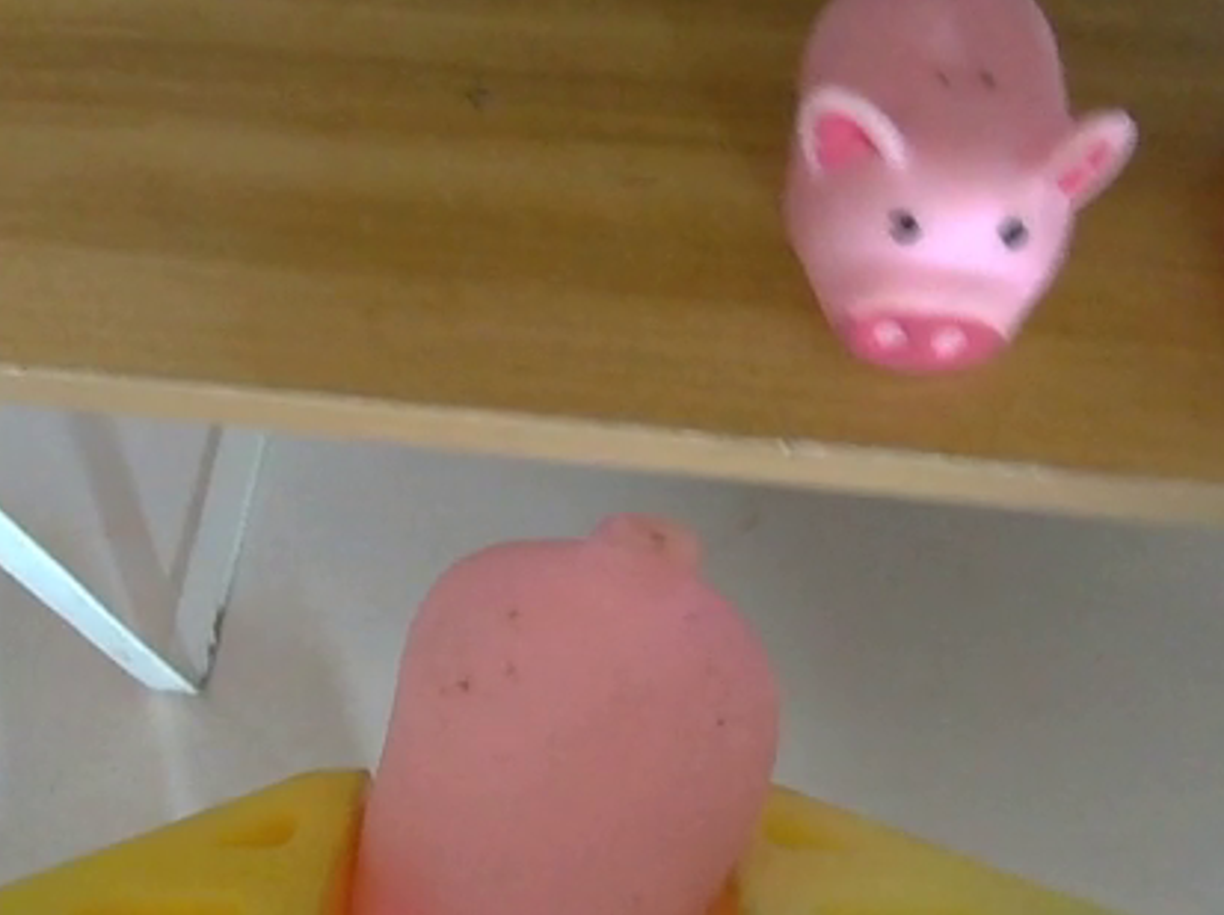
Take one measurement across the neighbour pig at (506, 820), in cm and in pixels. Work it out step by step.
Actual size ≈ 2.5 cm
Edges: (366, 805), (746, 848)
Size in pixels = √((746 - 366)² + (848 - 805)²) = 382 px
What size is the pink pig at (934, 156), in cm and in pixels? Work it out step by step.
Actual size ≈ 3.7 cm
Edges: (810, 281), (1053, 38)
Size in pixels = √((1053 - 810)² + (281 - 38)²) = 344 px
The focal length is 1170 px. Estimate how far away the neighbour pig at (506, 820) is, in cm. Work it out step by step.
Distance = focal length × actual size / size in pixels = 1170 × 2.5 / 382 = 7.7 cm
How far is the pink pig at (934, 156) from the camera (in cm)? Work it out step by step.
Distance = focal length × actual size / size in pixels = 1170 × 3.7 / 344 = 12.6 cm
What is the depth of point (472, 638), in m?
0.079
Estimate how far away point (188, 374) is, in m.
0.142
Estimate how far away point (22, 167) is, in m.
0.157
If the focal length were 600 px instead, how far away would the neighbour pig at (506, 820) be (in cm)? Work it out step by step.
Distance = focal length × actual size / size in pixels = 600 × 2.5 / 382 = 3.9 cm
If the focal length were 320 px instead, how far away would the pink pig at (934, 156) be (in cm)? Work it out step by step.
Distance = focal length × actual size / size in pixels = 320 × 3.7 / 344 = 3.4 cm
